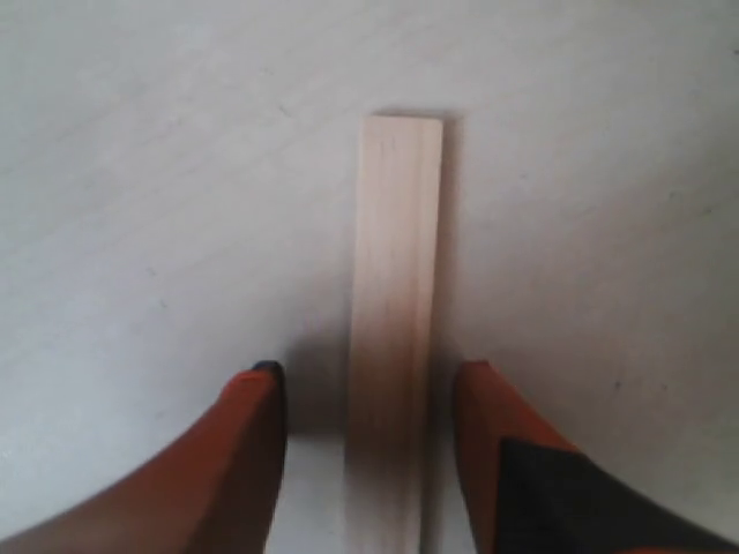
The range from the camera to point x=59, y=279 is 12.1 cm.
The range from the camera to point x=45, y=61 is 11.9 cm.
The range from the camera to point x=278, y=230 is 12.2 cm.
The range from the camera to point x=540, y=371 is 12.5 cm.
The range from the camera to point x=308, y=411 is 12.5 cm.
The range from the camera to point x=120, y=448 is 12.4 cm.
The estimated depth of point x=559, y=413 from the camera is 12.6 cm.
